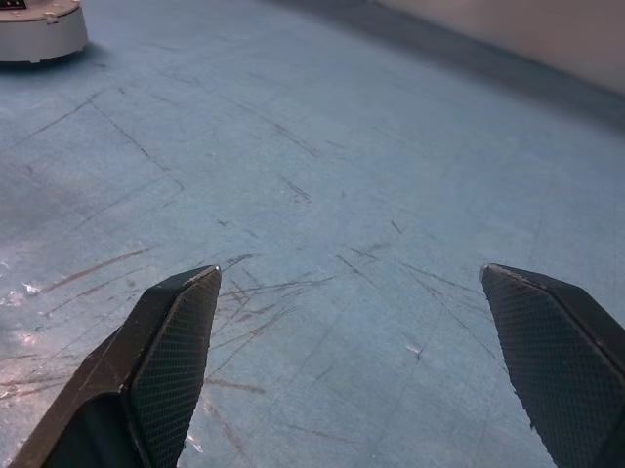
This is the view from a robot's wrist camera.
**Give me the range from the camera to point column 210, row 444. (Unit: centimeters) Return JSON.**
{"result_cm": 12.3}

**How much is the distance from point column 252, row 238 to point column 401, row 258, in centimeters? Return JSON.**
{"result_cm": 7.8}

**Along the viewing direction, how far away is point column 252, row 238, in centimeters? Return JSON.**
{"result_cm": 19.1}

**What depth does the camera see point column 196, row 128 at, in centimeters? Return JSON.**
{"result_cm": 25.2}

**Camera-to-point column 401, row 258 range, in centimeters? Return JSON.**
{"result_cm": 20.0}

